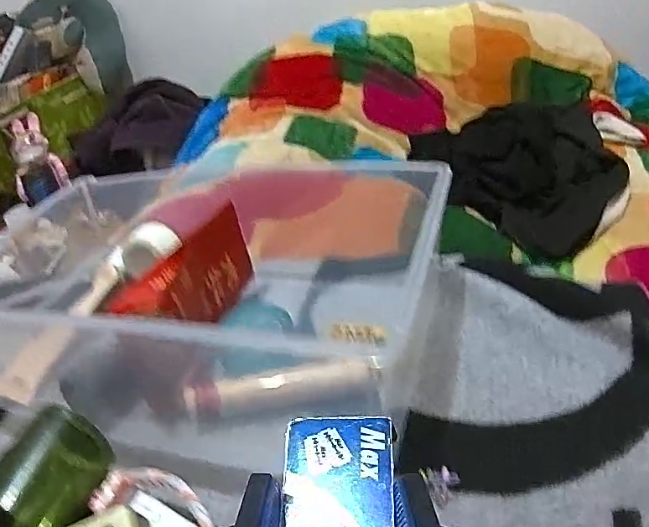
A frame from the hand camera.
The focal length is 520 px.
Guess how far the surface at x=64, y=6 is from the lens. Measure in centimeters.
That's 162.7 centimeters.
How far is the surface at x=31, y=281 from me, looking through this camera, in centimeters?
It's roughly 30.2 centimeters from the lens.
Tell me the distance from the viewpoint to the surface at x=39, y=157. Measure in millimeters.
1132 millimeters, roughly.
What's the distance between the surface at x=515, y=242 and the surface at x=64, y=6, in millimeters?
That's roughly 1880 millimeters.
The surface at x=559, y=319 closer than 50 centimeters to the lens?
Yes
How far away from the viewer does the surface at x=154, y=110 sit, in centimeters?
I'd say 102.5 centimeters.
